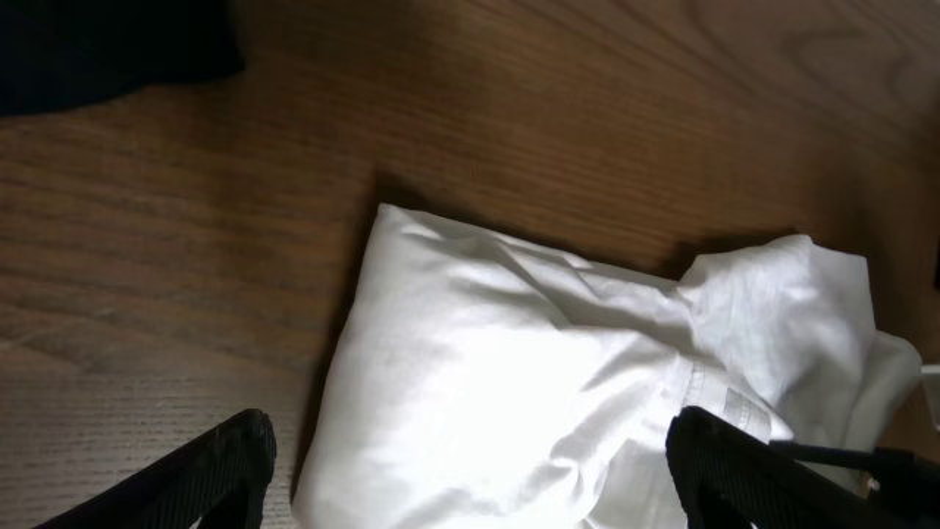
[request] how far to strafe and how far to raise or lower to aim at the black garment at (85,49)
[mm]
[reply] Left: 134 mm / up: 67 mm
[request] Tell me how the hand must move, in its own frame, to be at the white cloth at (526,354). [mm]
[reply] Right: 24 mm / down: 60 mm / forward: 106 mm
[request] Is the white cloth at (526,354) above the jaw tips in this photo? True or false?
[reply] True
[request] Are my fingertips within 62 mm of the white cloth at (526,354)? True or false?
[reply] False
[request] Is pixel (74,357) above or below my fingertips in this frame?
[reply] Above
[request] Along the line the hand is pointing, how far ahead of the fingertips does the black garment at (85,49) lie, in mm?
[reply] 108 mm
